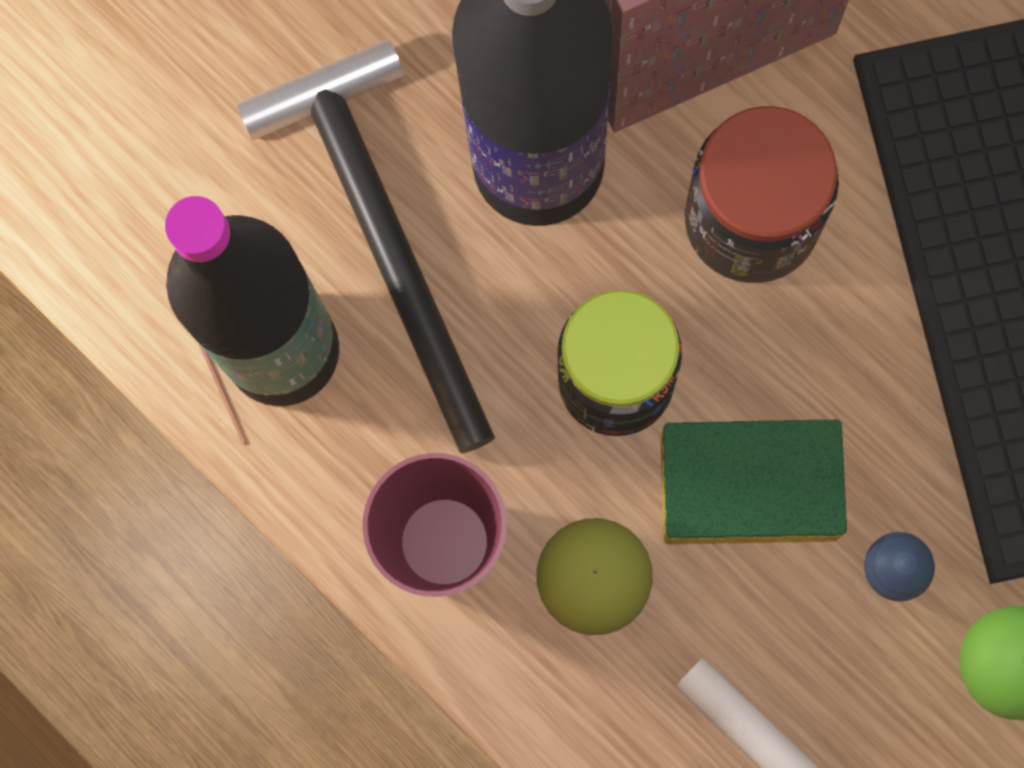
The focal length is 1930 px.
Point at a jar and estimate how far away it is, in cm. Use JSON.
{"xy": [760, 194], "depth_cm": 115.9}
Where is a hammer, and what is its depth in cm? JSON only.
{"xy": [376, 217], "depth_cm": 125.0}
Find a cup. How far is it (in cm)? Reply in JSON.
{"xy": [434, 524], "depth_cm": 123.3}
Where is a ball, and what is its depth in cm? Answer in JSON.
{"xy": [899, 566], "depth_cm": 118.0}
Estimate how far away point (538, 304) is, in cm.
126.2
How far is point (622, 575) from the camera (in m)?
1.163
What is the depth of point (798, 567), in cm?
122.5
